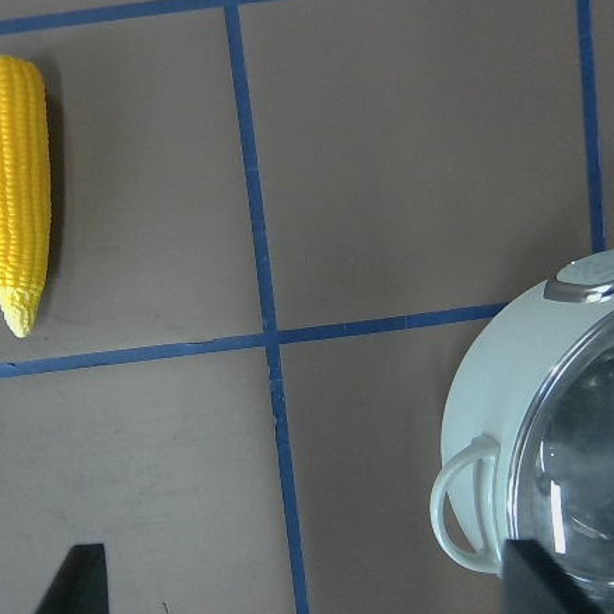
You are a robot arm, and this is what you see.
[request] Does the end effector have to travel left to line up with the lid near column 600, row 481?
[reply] No
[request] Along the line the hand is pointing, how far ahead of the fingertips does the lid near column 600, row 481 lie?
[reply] 26.3 cm
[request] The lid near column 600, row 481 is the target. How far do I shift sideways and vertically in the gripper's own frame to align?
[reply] 22.2 cm right, then 7.6 cm down
